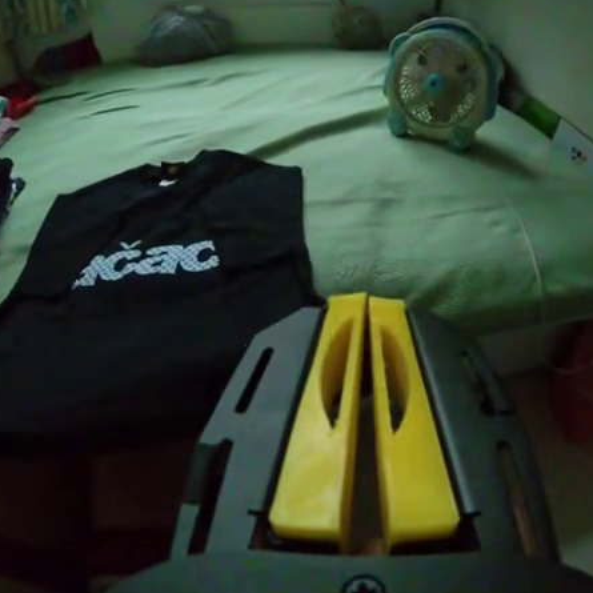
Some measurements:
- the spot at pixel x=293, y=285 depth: 59.3 cm.
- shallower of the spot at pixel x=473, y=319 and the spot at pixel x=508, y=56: The spot at pixel x=473, y=319.
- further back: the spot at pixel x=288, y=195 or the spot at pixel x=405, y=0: The spot at pixel x=405, y=0.
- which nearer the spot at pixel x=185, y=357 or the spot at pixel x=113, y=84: The spot at pixel x=185, y=357.
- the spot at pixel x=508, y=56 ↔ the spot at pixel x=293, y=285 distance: 143.8 cm.
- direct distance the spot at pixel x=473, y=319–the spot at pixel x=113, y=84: 167.0 cm.
